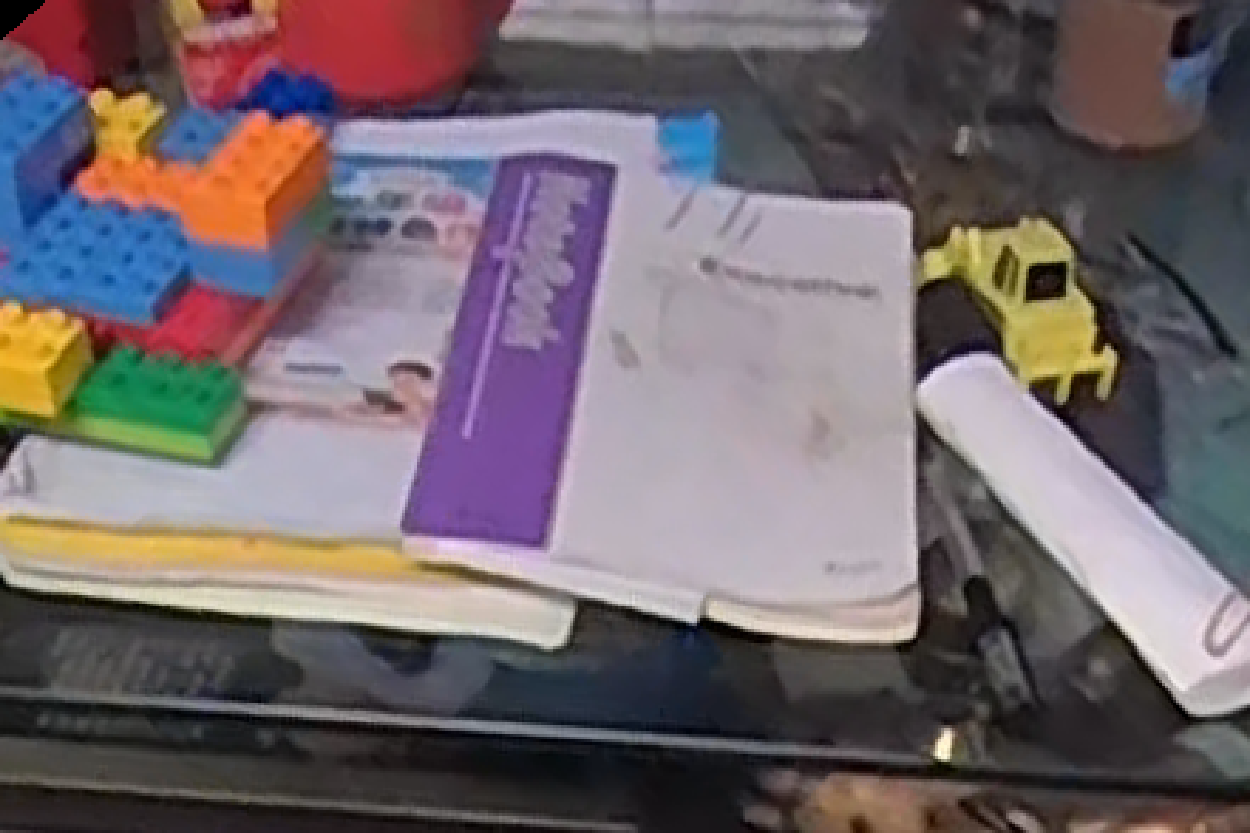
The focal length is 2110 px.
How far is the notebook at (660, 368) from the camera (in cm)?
81.7
